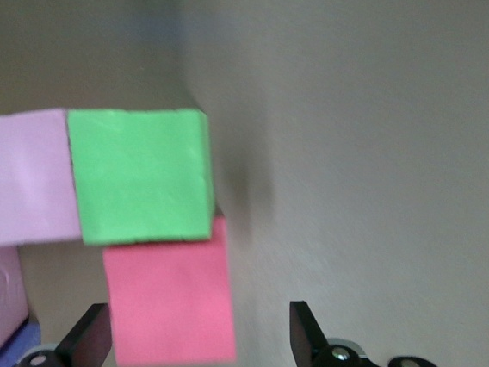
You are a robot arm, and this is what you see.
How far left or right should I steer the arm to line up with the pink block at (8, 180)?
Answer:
It comes to 0.087 m to the left.
